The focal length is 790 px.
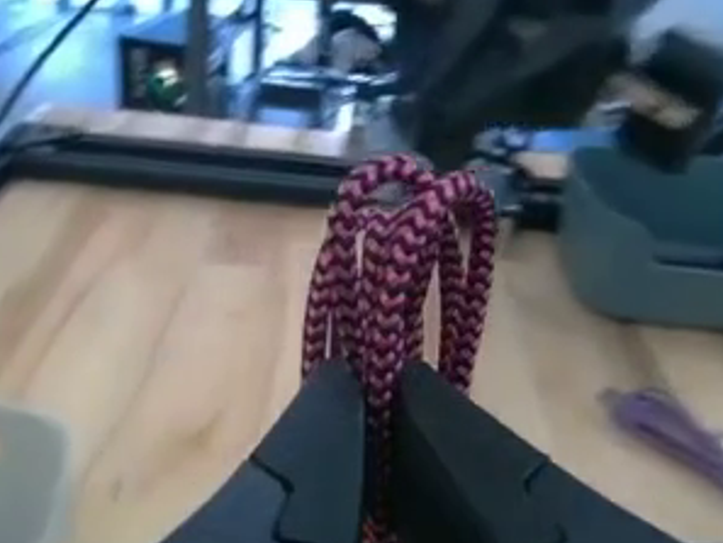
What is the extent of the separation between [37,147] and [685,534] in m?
0.581

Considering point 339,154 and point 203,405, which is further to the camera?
point 339,154

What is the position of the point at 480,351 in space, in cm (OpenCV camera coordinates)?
(7.5, 5.1, 51.1)

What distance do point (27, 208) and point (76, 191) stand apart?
0.048 m

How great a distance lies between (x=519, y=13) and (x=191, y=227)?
1.130 ft

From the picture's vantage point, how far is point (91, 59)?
12.069ft

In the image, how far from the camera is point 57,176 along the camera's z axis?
0.665 meters

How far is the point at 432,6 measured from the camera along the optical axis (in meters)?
0.362

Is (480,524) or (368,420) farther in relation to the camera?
(368,420)

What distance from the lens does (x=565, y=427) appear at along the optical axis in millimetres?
454

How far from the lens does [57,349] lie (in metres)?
0.461

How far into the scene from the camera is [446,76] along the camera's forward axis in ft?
1.136

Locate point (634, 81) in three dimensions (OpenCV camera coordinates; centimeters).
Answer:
(11.9, -8.3, 35.3)

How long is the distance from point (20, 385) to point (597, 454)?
320mm

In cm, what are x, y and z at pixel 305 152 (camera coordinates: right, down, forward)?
(-5.4, -11.2, 74.0)

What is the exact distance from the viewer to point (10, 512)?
0.303 m

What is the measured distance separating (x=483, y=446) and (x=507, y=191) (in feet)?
1.996

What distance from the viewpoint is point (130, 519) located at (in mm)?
358

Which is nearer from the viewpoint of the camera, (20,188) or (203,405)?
(203,405)

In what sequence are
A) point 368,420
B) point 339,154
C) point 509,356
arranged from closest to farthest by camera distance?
1. point 368,420
2. point 509,356
3. point 339,154

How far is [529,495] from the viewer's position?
6.9 centimetres

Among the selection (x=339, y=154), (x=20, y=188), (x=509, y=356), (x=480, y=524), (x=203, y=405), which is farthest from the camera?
(x=339, y=154)

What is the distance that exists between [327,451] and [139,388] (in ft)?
1.264
